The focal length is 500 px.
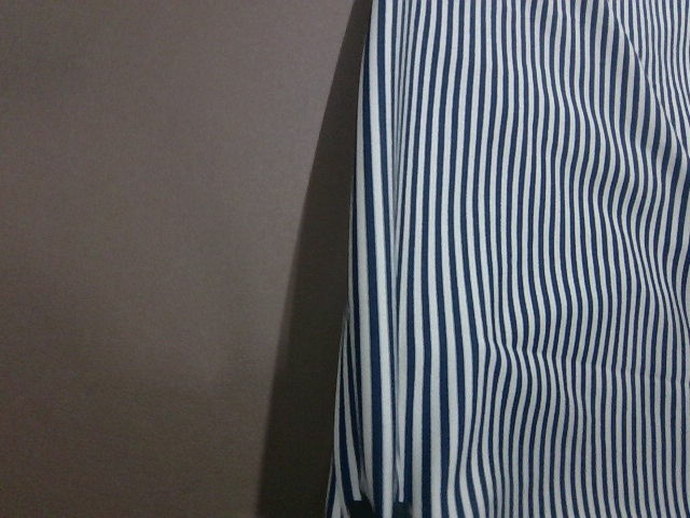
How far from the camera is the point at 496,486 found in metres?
0.194

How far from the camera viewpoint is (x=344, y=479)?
0.150 meters

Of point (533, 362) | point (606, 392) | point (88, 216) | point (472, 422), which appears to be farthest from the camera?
point (606, 392)

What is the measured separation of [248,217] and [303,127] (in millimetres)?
45

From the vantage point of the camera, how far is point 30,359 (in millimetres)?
149

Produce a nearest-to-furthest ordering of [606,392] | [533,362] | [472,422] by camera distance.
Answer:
[472,422] < [533,362] < [606,392]

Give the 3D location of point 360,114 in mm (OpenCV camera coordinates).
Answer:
(6, -54, 186)

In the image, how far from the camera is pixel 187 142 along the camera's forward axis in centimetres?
18.0

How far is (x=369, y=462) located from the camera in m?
0.140

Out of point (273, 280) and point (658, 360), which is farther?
point (658, 360)

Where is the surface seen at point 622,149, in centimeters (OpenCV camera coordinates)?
(14.1, -5.7, 25.4)

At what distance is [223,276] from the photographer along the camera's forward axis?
17.5 centimetres

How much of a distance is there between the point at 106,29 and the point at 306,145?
0.081m

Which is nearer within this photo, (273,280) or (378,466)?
(378,466)

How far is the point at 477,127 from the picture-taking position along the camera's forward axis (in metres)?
0.225

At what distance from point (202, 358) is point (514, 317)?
129 millimetres

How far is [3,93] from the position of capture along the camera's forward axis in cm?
16.2

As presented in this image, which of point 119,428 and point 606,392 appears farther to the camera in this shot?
point 606,392

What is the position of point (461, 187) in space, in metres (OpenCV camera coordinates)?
(0.051, -0.032, 0.218)

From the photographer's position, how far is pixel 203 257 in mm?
174

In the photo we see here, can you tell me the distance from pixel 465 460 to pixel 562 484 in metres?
0.059

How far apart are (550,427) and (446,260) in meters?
0.087

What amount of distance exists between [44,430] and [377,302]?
105 mm
